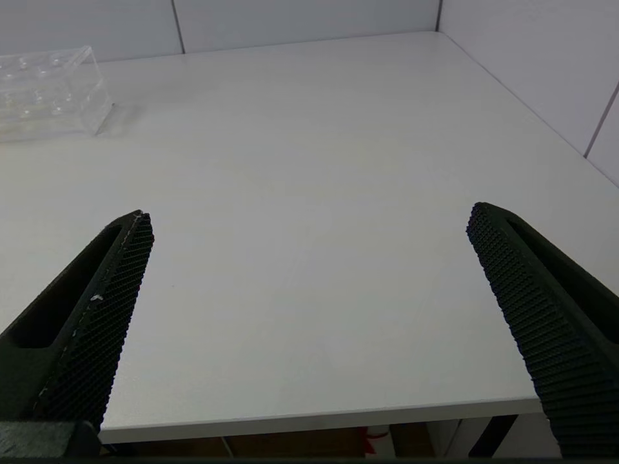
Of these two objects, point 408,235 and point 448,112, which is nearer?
point 408,235

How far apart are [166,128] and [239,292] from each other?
274mm

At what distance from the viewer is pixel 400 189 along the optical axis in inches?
15.11

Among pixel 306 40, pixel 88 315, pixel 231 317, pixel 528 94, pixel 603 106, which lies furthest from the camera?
pixel 306 40

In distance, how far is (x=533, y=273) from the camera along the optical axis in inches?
3.71

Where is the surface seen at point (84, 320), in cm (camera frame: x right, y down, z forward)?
(-4.4, 1.7, 7.9)

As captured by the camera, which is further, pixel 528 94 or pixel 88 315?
pixel 528 94

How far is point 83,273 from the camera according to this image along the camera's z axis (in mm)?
93

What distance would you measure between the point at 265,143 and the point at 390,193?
0.151m

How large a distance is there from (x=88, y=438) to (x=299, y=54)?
652 millimetres

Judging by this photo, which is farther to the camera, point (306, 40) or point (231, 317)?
point (306, 40)

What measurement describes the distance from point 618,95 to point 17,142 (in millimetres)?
597

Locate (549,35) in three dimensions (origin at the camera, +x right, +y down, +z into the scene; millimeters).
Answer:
(234, -193, 429)

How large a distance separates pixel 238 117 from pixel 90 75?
0.192 m

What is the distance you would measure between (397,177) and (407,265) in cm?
11.1

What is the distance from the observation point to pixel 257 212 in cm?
36.5

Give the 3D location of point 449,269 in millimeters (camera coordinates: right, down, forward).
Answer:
(101, 27, 313)

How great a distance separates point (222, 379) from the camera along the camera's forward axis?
253mm

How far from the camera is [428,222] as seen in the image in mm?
349

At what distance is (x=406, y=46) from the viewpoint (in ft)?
2.100

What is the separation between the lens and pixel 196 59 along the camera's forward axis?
650 mm

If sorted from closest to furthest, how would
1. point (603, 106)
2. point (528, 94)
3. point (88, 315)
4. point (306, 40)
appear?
point (88, 315) < point (603, 106) < point (528, 94) < point (306, 40)

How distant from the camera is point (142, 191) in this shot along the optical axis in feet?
1.286
